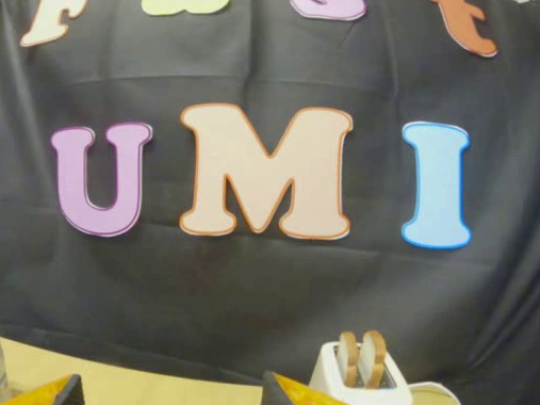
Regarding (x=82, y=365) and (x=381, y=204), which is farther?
(x=381, y=204)

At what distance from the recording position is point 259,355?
0.734 metres

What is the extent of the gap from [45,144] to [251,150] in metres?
0.489

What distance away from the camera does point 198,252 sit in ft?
2.449

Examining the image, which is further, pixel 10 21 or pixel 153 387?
pixel 10 21

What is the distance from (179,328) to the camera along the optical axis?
74.0 cm

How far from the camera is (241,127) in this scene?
0.754 metres

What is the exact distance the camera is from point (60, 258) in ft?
2.286

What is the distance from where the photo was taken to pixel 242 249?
2.454 ft

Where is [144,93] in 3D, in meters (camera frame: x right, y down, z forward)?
(-0.272, -0.295, 0.718)

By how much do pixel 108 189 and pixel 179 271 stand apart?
27.0 cm

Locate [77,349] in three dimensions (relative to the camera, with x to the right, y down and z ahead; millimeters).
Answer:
(-483, 431, 704)

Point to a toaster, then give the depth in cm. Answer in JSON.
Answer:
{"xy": [362, 379], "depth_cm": 45.9}

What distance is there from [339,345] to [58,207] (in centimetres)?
69.4

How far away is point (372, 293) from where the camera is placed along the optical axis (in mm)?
725

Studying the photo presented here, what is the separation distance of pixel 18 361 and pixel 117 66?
817 mm

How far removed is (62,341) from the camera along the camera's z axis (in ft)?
2.285
